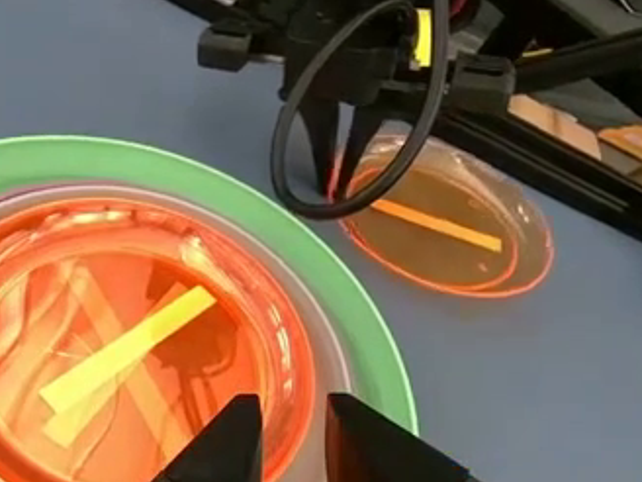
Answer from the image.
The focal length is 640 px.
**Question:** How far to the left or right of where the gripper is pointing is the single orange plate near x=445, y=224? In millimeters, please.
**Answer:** right 140 millimetres

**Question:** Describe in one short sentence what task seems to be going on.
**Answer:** Two robot arms seem to be handling or stacking colorful plates on a table.

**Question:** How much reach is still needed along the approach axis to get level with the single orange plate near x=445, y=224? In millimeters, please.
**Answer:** approx. 346 millimetres

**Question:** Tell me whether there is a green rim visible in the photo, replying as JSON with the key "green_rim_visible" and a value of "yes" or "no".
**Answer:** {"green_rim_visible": "yes"}

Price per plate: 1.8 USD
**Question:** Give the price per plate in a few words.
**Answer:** 1.8 USD per plate

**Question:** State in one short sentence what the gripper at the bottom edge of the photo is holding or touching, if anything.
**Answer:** The gripper at the bottom edge doesn't appear to be holding anything.

